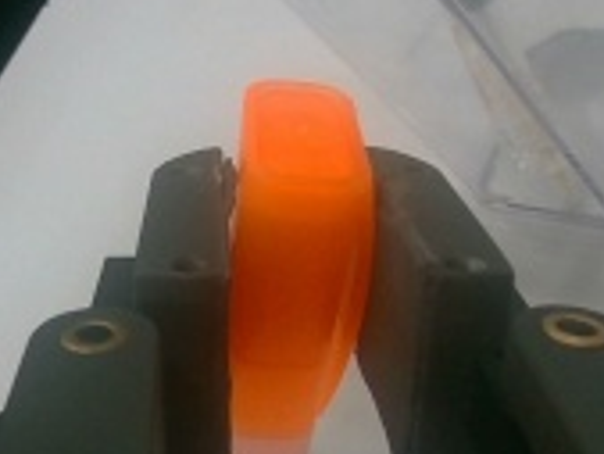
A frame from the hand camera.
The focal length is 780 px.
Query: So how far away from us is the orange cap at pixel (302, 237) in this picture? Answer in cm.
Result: The distance from the camera to the orange cap at pixel (302, 237) is 9.1 centimeters.
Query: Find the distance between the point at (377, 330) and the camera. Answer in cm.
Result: In this image, the depth of the point at (377, 330) is roughly 9.3 centimeters.
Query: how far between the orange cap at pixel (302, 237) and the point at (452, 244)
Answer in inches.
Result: Between the orange cap at pixel (302, 237) and the point at (452, 244), the distance is 0.7 inches.
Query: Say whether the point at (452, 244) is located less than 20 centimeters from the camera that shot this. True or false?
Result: True.
